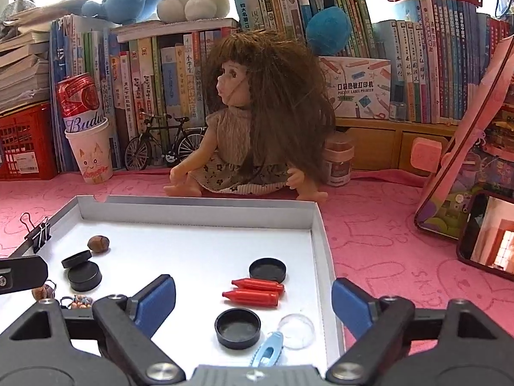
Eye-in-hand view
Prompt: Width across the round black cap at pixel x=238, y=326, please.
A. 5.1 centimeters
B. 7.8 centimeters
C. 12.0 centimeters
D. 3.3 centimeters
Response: D.

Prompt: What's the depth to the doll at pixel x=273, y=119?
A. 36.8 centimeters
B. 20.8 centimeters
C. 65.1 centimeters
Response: A.

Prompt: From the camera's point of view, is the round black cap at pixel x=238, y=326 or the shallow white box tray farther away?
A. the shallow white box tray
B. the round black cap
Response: A.

